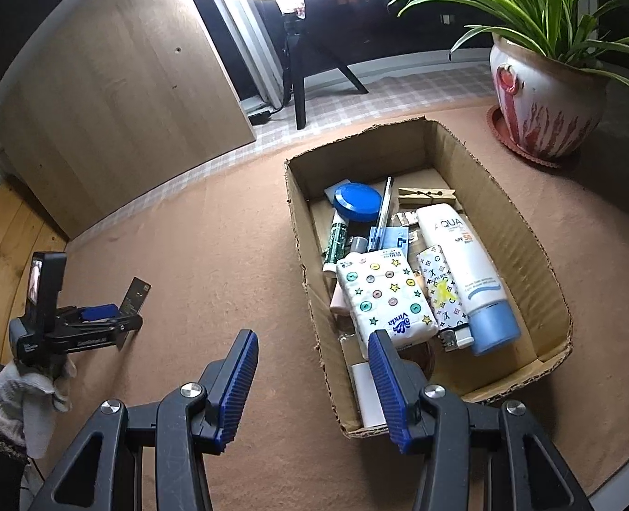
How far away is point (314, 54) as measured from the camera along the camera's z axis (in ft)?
1.502

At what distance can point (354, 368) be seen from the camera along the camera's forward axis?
186mm

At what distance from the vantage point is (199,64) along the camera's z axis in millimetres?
346

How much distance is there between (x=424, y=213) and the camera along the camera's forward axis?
250 millimetres

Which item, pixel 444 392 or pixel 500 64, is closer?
pixel 444 392

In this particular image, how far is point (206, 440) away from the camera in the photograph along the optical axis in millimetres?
60

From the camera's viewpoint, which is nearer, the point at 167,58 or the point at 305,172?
the point at 305,172

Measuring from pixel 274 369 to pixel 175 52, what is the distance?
1.539ft

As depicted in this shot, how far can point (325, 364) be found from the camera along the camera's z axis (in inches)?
6.54

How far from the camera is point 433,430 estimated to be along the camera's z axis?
62 millimetres

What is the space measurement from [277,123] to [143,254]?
32.2 centimetres

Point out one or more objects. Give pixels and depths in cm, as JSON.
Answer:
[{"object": "tissue pack", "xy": [384, 299], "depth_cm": 19.1}, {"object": "card", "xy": [136, 296], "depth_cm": 34.3}, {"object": "sunscreen tube", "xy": [467, 276], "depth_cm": 19.4}, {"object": "cardboard box", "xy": [306, 276], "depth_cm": 20.7}]

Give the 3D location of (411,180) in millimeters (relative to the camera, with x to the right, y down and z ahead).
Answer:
(110, -85, 300)

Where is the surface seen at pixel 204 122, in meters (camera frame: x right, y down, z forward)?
(-0.186, -0.227, 0.419)

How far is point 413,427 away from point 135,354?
34.9cm

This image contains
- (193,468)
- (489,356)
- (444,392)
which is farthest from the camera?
(489,356)

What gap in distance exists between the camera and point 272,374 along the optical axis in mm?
237

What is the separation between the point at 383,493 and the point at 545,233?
28.8cm
